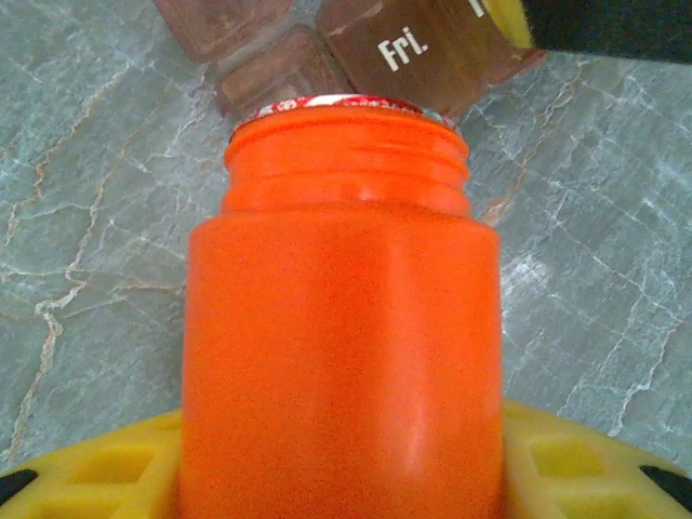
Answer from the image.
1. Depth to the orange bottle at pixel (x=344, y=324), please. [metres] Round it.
Approximately 0.05 m
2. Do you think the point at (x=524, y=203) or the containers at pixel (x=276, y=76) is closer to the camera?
The containers at pixel (x=276, y=76)
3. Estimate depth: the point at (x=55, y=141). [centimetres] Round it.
Approximately 11 cm
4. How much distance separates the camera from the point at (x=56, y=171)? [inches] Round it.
Approximately 4 in
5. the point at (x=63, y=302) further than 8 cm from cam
Yes
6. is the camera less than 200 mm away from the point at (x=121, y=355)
Yes
